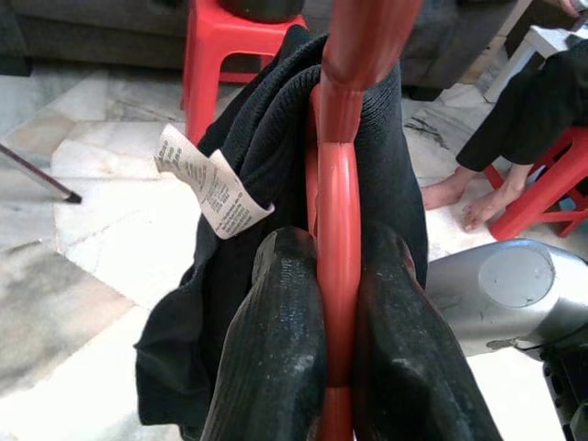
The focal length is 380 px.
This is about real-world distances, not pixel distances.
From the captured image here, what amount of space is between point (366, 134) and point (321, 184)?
0.031m

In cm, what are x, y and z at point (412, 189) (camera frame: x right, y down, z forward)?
(4.5, -1.1, 14.4)

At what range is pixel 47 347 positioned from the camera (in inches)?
28.91

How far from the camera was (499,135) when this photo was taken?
3.507 ft

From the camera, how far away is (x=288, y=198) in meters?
0.114

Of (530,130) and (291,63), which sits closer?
(291,63)

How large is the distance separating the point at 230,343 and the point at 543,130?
115.6 centimetres

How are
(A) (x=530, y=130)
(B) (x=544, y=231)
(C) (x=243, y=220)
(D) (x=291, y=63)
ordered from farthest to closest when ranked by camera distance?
(B) (x=544, y=231), (A) (x=530, y=130), (C) (x=243, y=220), (D) (x=291, y=63)

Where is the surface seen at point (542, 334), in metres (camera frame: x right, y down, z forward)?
(0.181, 0.085, 0.272)

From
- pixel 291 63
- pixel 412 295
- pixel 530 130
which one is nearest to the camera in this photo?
pixel 412 295

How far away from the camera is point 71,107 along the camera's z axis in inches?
43.12

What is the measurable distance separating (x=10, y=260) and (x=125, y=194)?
289 millimetres

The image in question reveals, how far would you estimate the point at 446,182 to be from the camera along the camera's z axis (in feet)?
4.146

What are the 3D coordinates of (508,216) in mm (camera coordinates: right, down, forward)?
(702, -10, 1228)

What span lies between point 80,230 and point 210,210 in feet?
2.949

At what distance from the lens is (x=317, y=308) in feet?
0.204

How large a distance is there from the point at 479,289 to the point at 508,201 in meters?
1.019

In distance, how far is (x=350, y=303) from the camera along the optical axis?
0.222 feet

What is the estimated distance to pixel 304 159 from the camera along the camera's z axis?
106 millimetres

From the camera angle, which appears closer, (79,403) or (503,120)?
(79,403)

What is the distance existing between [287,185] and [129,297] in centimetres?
83.3

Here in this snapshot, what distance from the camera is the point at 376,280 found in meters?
0.068

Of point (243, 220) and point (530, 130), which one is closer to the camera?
point (243, 220)
